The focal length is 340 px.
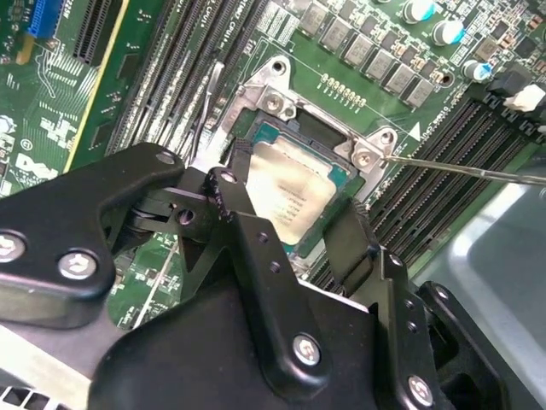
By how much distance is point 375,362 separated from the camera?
0.08 metres

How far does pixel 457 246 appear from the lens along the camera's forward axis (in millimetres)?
172

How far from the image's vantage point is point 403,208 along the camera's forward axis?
0.17 meters

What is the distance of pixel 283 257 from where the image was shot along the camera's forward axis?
8.6 centimetres

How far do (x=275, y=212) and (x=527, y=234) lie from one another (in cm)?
11.1

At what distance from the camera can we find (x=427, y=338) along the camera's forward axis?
0.283 feet

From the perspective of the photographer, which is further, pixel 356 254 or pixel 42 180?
pixel 42 180

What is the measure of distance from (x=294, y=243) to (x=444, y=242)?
0.08 metres

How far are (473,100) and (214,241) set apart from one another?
4.70 inches

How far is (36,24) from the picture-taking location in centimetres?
12.5

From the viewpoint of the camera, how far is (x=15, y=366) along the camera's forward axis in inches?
2.22

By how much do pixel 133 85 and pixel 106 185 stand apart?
7.4 cm

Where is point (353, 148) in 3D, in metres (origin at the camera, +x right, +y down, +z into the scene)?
(0.036, -0.024, 0.150)

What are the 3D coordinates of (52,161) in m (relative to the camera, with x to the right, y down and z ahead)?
(-0.104, -0.019, 0.159)

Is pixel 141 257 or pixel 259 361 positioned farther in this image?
pixel 141 257

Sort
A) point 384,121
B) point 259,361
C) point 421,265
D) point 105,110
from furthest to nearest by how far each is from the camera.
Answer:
point 421,265
point 384,121
point 105,110
point 259,361

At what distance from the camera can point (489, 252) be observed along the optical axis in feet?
0.52

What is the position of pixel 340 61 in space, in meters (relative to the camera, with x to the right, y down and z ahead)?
(0.028, -0.057, 0.138)

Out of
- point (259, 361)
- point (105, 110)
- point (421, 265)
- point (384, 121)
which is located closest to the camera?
point (259, 361)

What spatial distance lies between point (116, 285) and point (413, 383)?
170 millimetres

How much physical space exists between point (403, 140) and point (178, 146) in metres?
0.10

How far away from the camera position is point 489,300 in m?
0.14

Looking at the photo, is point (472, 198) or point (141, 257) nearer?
point (472, 198)
